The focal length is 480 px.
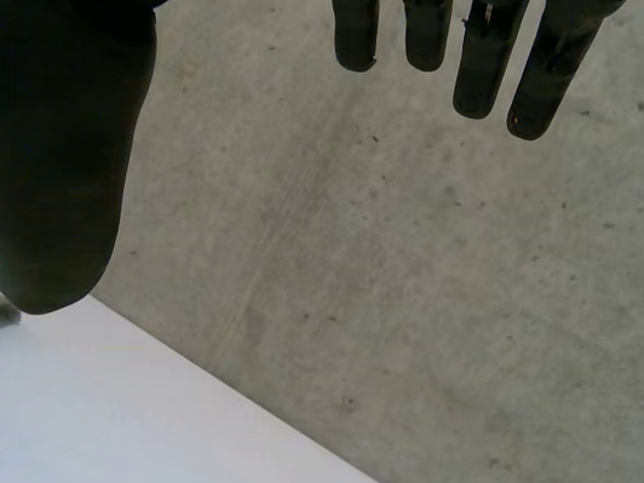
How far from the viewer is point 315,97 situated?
701mm

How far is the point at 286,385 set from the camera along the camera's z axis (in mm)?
704

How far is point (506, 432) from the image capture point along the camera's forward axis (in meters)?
0.614

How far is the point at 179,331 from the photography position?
2.487ft

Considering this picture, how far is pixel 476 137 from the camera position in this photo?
63.3 cm

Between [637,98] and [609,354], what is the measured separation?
320mm

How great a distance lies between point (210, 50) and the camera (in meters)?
0.753

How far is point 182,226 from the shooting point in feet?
2.497

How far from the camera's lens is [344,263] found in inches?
26.86

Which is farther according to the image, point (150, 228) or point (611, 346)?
point (150, 228)

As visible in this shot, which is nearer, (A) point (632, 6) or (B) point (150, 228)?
(A) point (632, 6)

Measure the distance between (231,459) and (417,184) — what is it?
42.3cm

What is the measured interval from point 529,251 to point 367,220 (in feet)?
0.716

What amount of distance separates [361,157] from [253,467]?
428 mm

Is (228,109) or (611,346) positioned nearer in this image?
(611,346)

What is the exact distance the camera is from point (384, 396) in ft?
2.168

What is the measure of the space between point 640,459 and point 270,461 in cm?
45.4

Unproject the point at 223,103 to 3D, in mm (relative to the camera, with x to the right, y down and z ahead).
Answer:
(-153, -215, 745)

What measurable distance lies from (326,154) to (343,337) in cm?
26.4

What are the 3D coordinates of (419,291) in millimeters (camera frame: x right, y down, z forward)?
(133, 68, 650)

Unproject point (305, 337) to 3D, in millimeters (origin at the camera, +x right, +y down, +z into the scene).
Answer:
(-23, 139, 697)
